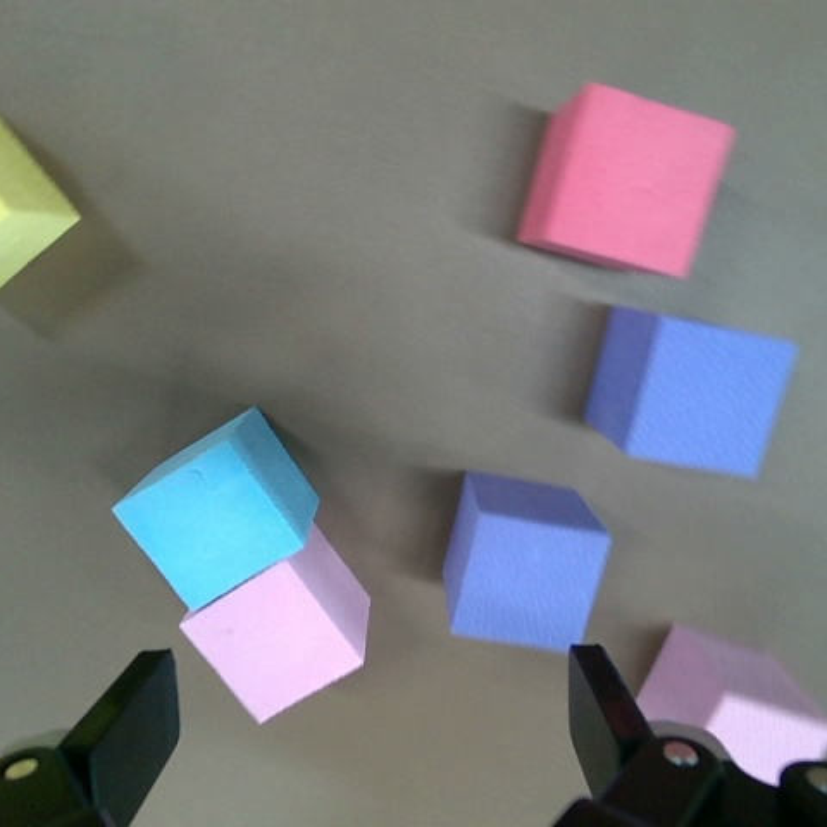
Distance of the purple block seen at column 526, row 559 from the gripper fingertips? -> 14.4 centimetres.
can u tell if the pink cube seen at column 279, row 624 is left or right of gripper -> Left.
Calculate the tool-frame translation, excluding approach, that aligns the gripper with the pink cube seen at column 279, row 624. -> 5.0 centimetres left / 5.0 centimetres down.
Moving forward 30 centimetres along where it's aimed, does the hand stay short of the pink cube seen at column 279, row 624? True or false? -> False.
